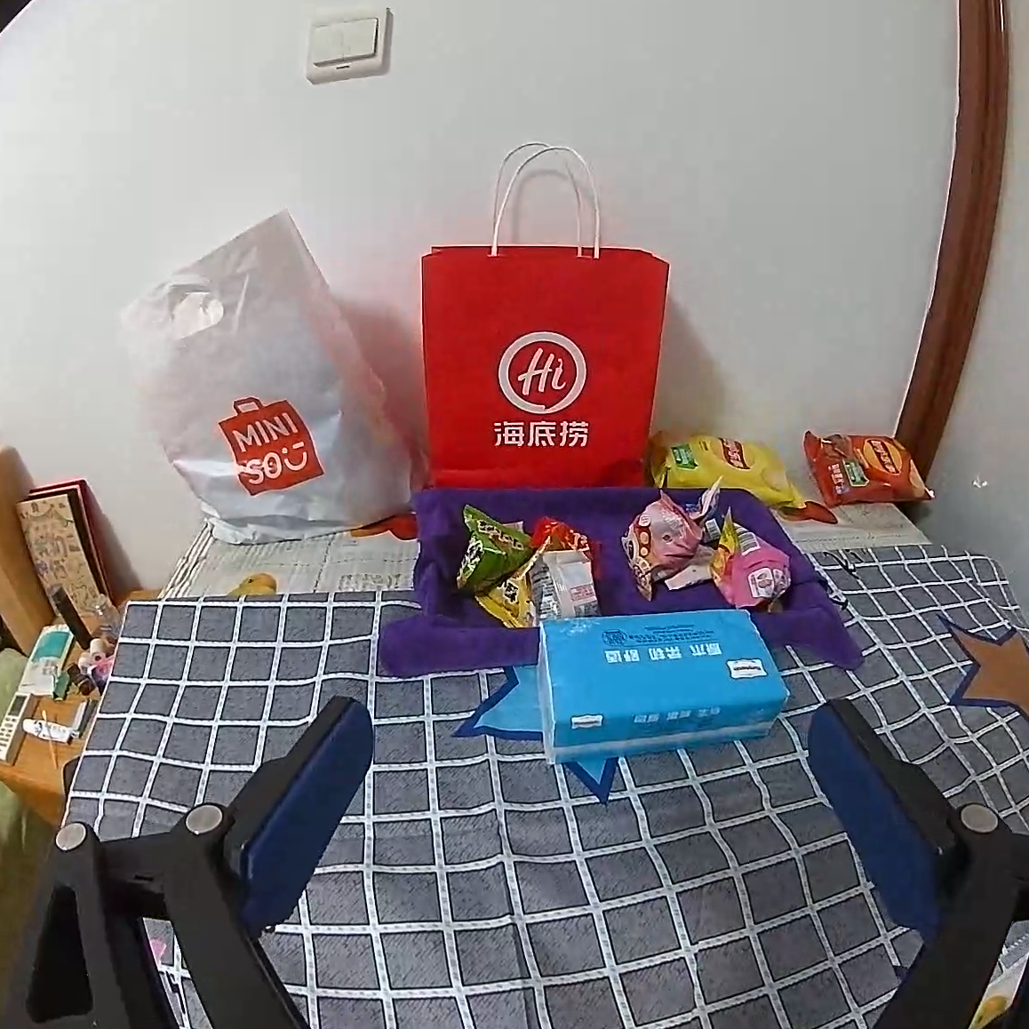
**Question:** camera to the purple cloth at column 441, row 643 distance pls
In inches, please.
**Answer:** about 14.9 in

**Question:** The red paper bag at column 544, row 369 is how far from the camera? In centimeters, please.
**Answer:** about 50.8 cm

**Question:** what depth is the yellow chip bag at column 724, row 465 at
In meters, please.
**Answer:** about 0.632 m

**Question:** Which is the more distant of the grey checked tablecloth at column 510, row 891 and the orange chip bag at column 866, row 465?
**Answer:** the orange chip bag

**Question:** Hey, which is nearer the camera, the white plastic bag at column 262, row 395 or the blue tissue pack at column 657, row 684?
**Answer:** the blue tissue pack

